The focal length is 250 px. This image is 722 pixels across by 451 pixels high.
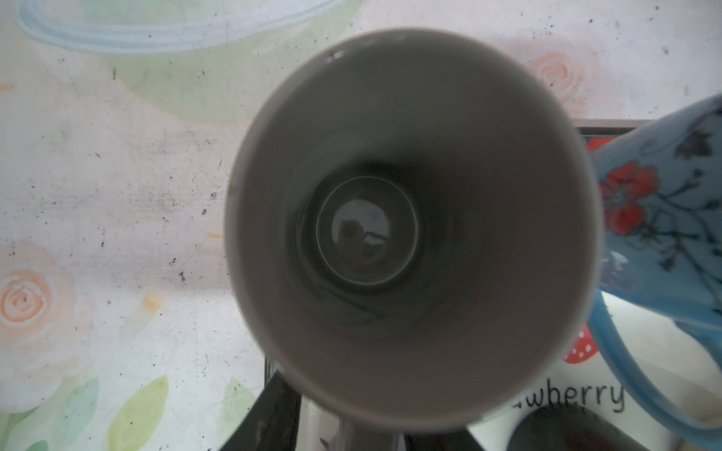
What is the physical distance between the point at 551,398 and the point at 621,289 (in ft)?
0.34

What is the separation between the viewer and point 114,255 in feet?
0.54

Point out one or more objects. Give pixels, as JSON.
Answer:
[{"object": "tall grey cup", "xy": [410, 226]}, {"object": "light blue cup", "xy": [664, 218]}]

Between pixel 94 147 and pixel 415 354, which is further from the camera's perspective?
pixel 94 147

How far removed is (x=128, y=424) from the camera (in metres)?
0.16

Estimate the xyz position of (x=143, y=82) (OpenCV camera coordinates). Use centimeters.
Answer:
(-14.1, -8.5, 17.2)

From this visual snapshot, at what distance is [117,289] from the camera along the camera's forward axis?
164mm

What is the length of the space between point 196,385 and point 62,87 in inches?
8.11

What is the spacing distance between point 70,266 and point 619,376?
0.31 metres

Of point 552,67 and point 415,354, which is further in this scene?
point 552,67

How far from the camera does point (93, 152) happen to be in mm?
168

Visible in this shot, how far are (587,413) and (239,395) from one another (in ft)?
0.72

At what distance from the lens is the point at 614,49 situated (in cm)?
18.2

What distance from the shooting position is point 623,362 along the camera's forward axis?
119 millimetres

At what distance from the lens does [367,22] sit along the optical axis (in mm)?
178

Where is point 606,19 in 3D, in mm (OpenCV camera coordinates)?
(185, -133, 183)

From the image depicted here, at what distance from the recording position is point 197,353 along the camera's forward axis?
163mm
